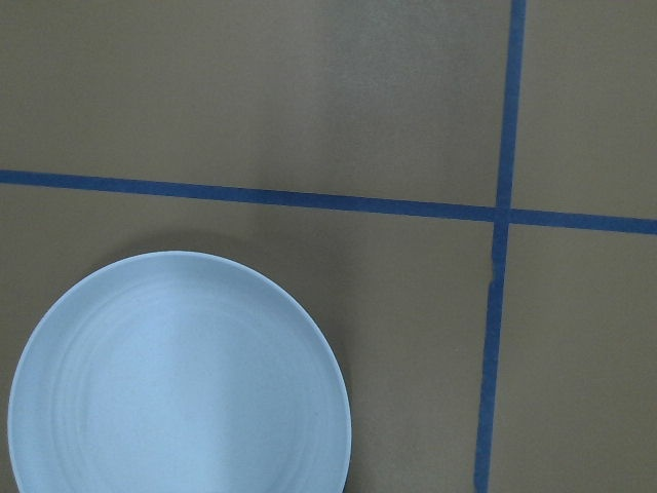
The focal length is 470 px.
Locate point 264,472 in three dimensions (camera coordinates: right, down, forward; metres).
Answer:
(-0.045, 0.157, 0.326)

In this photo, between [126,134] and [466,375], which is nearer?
[466,375]

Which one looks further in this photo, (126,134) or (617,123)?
(126,134)

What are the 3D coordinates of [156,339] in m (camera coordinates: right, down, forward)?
(-0.122, 0.066, 0.333)

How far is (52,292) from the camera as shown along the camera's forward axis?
0.346 m

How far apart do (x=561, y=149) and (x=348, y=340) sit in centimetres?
19.4

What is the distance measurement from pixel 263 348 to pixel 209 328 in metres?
0.040

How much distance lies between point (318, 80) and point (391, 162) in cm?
7.8

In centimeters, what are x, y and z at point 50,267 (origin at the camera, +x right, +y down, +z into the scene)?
(-20.4, 1.7, 34.6)

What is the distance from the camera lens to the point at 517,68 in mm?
324

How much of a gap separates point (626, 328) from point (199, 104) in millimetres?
331

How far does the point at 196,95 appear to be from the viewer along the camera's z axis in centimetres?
34.0

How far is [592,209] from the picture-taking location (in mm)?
318

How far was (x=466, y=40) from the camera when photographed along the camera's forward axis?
328mm

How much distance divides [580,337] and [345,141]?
0.207 meters

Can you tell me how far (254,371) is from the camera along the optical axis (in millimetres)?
328

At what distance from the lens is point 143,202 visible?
0.342 meters

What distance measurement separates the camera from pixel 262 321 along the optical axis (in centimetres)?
32.4

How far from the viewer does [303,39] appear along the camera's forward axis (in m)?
0.336

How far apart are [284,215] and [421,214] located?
3.74 inches
